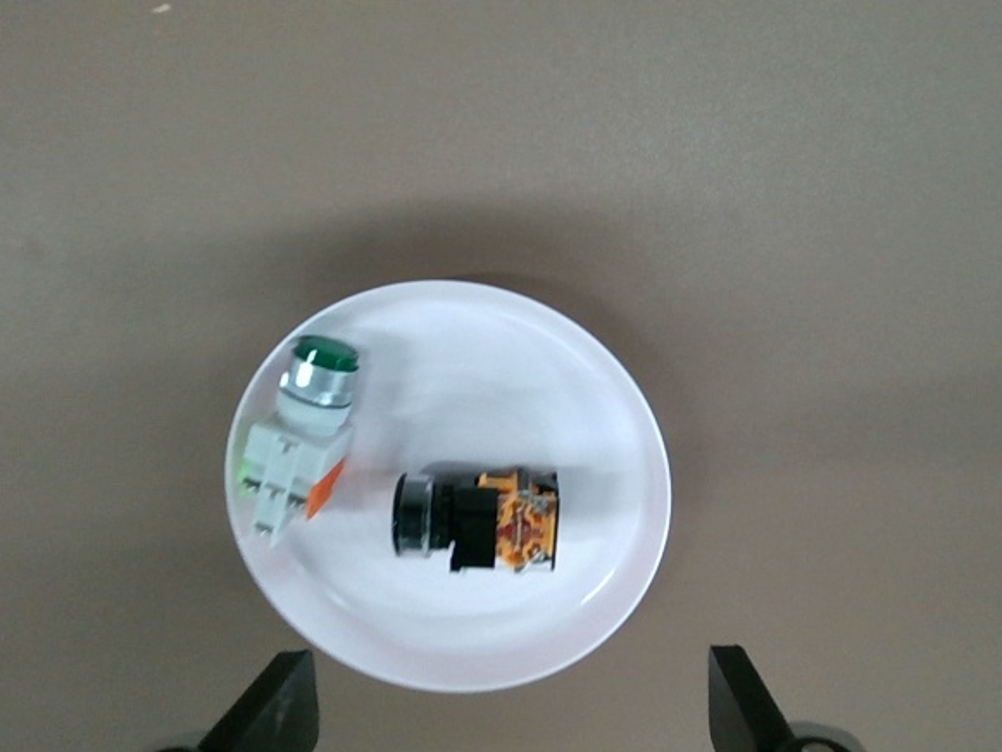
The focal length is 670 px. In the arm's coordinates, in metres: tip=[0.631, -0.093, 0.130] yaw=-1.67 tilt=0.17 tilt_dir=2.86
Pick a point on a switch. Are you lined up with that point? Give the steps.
Switch: pixel (480, 521)
Going straight down, the gripper lands at: (535, 480)
Error right in the image ~ -0.022 m
Error up in the image ~ -0.013 m
Image right, in the arm's axes = (cos(yaw), sin(yaw)) = (cos(-1.67), sin(-1.67)) = (-0.099, -0.995)
Image up, in the arm's axes = (-sin(yaw), cos(yaw)) = (0.995, -0.099)
Move = error right * image right + error up * image up = -0.022 * (-0.099, -0.995) + (-0.013) * (0.995, -0.099) = (-0.011, 0.023) m
Goal = tip + move = (0.631, -0.093) + (-0.011, 0.023) = (0.620, -0.070) m
Length of the move = sqrt((-0.011)**2 + 0.023**2) = 0.025 m
Lined up (within 0.02 m)? 0.025 >= 0.02, so no
